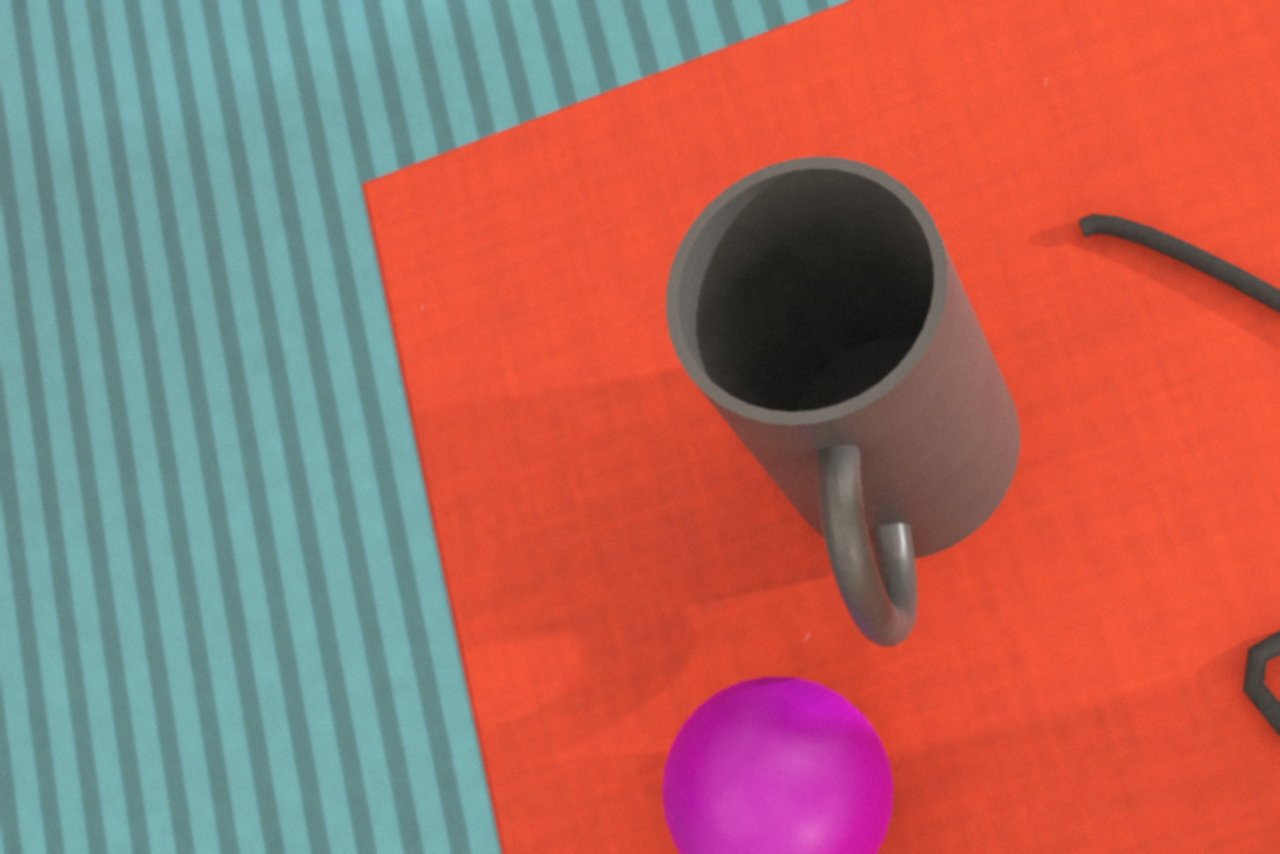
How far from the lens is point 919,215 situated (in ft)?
1.662

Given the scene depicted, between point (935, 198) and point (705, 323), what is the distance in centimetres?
11.9

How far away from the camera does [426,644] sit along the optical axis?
1.327 metres

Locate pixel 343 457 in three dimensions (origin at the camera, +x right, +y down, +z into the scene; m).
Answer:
(-0.181, 0.019, 1.385)

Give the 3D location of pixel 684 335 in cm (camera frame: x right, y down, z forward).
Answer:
(1.0, -2.1, 51.7)

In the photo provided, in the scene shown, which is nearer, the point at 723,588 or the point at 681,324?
the point at 681,324

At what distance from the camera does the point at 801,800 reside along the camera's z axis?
531 mm

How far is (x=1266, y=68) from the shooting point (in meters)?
0.613

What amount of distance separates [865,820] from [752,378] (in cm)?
11.6

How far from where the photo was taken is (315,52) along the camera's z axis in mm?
1490

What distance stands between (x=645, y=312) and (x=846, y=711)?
5.82 inches

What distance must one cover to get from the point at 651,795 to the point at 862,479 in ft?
0.382

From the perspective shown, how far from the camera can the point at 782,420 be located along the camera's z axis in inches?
19.70

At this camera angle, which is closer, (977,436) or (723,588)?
(977,436)

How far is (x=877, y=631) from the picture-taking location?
52.5 centimetres

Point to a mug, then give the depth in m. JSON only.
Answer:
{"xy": [823, 331], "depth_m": 0.601}

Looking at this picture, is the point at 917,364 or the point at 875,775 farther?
the point at 875,775

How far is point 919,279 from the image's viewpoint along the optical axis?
0.566 meters
